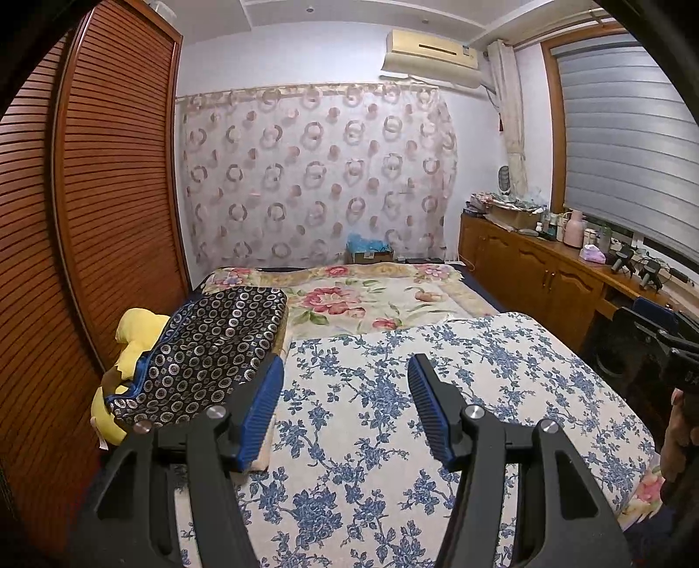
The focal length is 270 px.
Distance of the floral blanket located at (371, 297) from the lens? Answer in a sentence.
It's about 1.25 metres away.

Distance of the cluttered wooden cabinet located at (545, 275) from the lens? Answer in a sentence.
It's about 1.28 metres away.

Distance of the yellow plush toy located at (135, 336) from the lens? Answer in a sentence.
It's about 0.47 metres away.

Distance of pixel (306, 495) from the lens? Answer in a sentence.
It's about 0.22 metres away.

Distance of pixel (491, 261) from the lens? Answer in a sentence.
It's about 1.87 metres away.

Distance of pixel (382, 330) from the lens? Answer in a sentence.
It's about 0.99 metres away.

What's the range from the camera to pixel (437, 174)? Answer in a sentence.
The depth is 2.01 metres.

Estimate how far from the lens pixel (431, 247) is. Answer in a sentence.
It's about 2.26 metres away.

